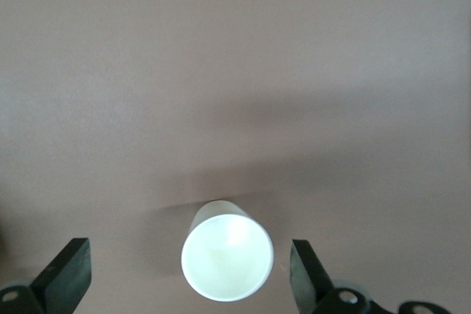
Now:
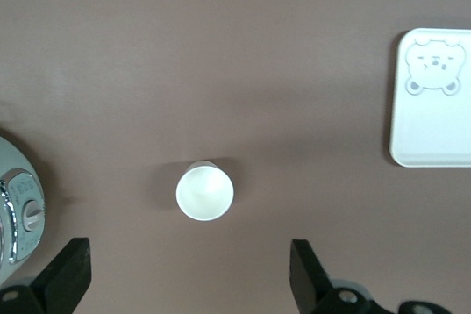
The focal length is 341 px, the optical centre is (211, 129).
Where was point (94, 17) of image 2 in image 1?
[47, 2]
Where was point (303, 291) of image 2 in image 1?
on the gripper
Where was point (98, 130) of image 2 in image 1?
[62, 165]
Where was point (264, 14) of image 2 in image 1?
out of view
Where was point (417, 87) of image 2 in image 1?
out of view
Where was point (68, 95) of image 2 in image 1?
[15, 117]
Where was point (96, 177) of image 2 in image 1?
[63, 235]
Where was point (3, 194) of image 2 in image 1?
out of view
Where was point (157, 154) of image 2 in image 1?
[150, 195]
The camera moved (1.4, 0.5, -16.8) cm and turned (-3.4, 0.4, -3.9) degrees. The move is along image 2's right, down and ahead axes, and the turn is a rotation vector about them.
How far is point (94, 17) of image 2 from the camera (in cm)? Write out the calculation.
Same point in image 1: (47, 2)
Lens distortion: small
Corrected for the turn = (47, 2) rotated by (3.4, -0.4, 3.9) degrees = (50, -33)
Parallax in y = -33 − 17 = -50 px
Pixels from centre = -33 − 129 = -162 px
Depth = (focal length × move down − pixels from centre × move ahead) ÷ parallax = (341 × 0.5 − (-162) × (-16.8)) ÷ (-50) = (170.5 − 2721.6) ÷ (-50) = -2551.1 ÷ (-50) = 51.0 cm
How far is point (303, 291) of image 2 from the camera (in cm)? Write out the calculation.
Same point in image 1: it moves with the camera, so can't triangulate
Depth by eye ≈ 12.8 cm
